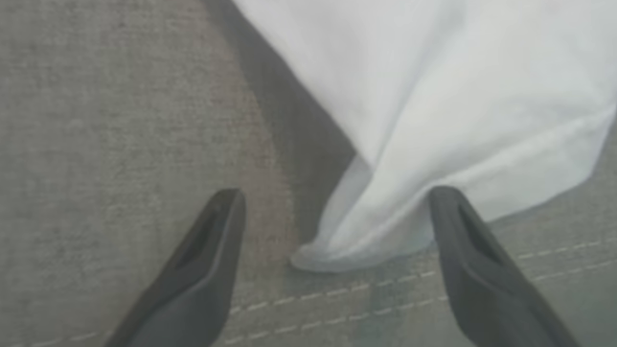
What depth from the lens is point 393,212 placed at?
4.11 inches

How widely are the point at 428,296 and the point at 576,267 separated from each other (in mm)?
51

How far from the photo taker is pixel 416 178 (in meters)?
0.104

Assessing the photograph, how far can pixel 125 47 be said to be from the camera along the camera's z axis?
0.102 metres

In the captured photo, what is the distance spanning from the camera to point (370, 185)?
9.9 cm

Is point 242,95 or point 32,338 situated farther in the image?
point 242,95

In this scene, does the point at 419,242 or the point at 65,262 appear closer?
the point at 65,262

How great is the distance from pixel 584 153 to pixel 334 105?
0.245 ft

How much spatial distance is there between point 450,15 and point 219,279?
7.8cm

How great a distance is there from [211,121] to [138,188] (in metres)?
0.020

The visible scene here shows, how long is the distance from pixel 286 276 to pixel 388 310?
2.8 cm

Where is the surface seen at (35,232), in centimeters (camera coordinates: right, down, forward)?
(-5.0, 1.1, 9.0)

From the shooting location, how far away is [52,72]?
9.6 centimetres

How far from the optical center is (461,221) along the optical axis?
90 millimetres

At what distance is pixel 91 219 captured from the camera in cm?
9.3

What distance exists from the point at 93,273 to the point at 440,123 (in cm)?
7.8

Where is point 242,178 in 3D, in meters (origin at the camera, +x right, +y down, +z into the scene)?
(-0.014, 0.001, 0.103)

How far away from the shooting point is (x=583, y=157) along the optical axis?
123mm

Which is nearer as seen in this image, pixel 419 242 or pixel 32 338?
pixel 32 338

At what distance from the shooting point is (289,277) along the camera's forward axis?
0.105 m

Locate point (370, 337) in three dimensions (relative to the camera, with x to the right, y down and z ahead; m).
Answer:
(0.015, 0.040, 0.113)
